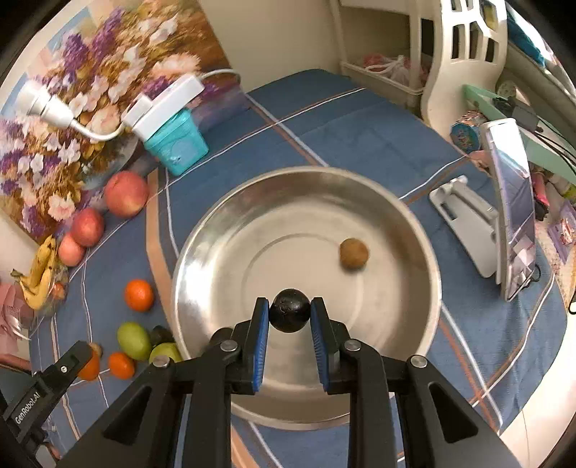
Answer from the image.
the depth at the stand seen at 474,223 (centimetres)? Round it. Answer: 17
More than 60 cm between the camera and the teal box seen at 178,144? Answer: No
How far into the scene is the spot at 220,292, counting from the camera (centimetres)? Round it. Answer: 21
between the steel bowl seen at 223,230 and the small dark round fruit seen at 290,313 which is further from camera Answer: steel bowl
